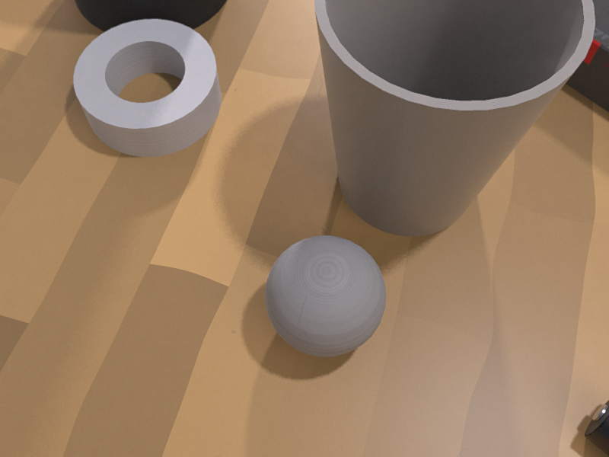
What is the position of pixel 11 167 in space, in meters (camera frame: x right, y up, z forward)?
(-0.118, 0.024, 0.262)

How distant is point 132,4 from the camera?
276 millimetres

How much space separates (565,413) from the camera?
21.8cm

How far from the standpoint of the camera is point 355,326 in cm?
19.9

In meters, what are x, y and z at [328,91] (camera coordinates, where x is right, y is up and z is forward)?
(0.007, 0.042, 0.200)

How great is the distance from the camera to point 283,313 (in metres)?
0.201

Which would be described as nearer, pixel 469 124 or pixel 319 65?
pixel 469 124

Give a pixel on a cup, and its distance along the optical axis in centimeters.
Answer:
(442, 55), 23.8 centimeters

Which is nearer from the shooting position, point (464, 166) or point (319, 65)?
point (464, 166)

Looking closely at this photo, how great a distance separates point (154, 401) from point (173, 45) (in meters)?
0.142

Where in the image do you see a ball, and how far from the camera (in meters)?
[325,295], 0.196 meters

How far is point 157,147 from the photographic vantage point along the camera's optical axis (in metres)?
0.260

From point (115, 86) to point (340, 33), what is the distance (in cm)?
11.2

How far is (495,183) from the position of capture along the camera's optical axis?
26.0 cm

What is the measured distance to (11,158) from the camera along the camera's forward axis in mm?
264

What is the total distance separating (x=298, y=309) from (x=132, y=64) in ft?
0.466

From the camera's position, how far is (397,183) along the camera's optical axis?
0.682 ft

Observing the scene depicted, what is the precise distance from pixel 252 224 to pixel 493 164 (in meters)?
0.094

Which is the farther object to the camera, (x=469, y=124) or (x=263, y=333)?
(x=263, y=333)
